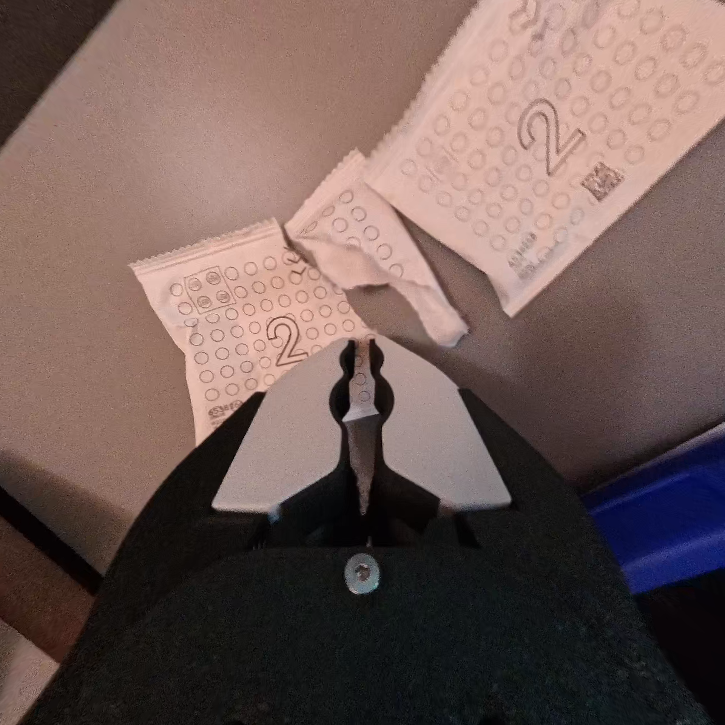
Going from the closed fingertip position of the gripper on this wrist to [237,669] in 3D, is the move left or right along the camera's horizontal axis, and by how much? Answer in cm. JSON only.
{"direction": "left", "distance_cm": 1.7}

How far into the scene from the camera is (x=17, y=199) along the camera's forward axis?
0.14 m

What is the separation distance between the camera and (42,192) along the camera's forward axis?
0.14 m

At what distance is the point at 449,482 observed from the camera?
2.68 inches

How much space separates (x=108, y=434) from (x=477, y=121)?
0.24 metres

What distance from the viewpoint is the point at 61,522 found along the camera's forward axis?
200 millimetres

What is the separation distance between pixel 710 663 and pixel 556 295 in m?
0.19

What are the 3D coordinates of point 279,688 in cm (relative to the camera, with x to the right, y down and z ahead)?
(-1.1, 4.2, 3.9)

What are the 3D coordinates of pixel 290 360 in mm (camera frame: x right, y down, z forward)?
(-35, -1, 146)

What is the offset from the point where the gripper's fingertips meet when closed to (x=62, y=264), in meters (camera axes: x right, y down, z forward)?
(-0.146, -0.039, 0.003)

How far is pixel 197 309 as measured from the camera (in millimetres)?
147

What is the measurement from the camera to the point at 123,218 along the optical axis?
0.456ft

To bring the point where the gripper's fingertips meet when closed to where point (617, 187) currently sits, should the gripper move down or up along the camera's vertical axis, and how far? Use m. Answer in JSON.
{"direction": "up", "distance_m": 0.059}

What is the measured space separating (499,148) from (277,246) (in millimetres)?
97

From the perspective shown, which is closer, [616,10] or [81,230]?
[616,10]

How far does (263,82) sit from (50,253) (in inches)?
5.04

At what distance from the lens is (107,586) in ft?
0.17

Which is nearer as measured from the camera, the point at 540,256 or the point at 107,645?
the point at 107,645

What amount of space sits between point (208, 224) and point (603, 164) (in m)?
0.16

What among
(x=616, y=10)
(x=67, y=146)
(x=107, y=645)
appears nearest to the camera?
(x=107, y=645)

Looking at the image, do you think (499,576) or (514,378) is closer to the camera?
(499,576)

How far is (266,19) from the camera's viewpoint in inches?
4.44

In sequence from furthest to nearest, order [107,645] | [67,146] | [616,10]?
[67,146] > [616,10] > [107,645]

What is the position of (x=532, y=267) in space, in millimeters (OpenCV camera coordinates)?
(72, -40, 128)

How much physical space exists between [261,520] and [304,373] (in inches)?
1.99

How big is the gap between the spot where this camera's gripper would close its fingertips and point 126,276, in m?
0.12

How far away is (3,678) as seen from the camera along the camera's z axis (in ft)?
0.62
